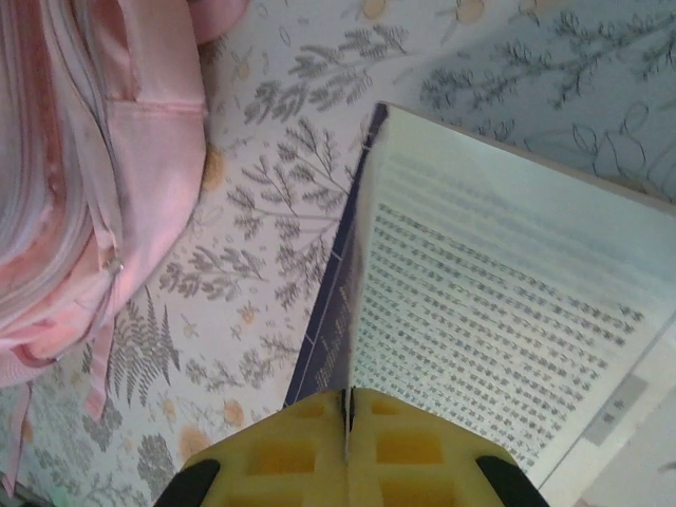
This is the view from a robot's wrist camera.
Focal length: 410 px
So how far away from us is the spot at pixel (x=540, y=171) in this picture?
4.7 inches.
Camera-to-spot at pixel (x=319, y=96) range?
8.5 inches.
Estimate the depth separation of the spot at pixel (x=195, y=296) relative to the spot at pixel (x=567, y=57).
5.2 inches.
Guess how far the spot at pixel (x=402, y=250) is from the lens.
6.0 inches.
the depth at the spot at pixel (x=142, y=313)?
12.7 inches.
